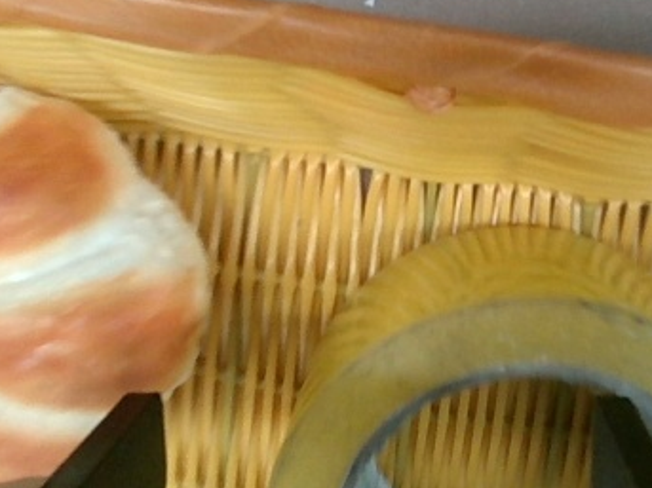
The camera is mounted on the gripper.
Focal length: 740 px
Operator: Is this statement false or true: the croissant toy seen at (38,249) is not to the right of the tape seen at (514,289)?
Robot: true
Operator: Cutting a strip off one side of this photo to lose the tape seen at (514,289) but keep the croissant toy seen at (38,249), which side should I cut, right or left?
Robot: right
